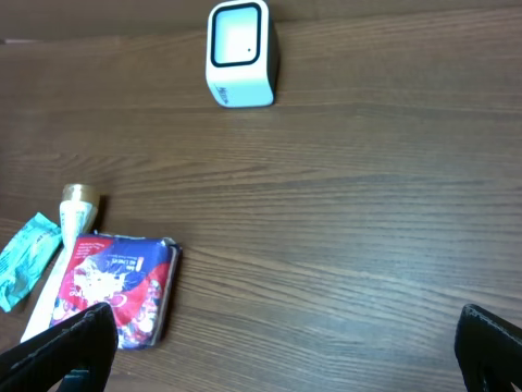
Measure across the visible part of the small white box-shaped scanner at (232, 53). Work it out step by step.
Real size ≈ 10.0 cm
Edge pixels: (207, 53), (278, 53)
Size in the image = 278 - 207 = 71 px
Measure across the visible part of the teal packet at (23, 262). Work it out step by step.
Real size ≈ 6.5 cm
Edge pixels: (4, 250), (41, 274)
Size in the image = sqrt((41 - 4)^2 + (274 - 250)^2) = 44 px
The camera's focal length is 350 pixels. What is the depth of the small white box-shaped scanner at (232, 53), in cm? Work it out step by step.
Distance = focal length * real size / size in the image = 350 * 10.0 / 71 = 49.3 cm
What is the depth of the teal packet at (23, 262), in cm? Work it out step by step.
Distance = focal length * real size / size in the image = 350 * 6.5 / 44 = 51.7 cm
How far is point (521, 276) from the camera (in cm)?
34.8
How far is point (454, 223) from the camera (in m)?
0.38
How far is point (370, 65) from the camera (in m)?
0.49
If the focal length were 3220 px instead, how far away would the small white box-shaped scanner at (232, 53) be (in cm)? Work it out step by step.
Distance = focal length * real size / size in the image = 3220 * 10.0 / 71 = 453.5 cm
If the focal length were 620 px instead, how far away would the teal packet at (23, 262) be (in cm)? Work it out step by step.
Distance = focal length * real size / size in the image = 620 * 6.5 / 44 = 91.6 cm
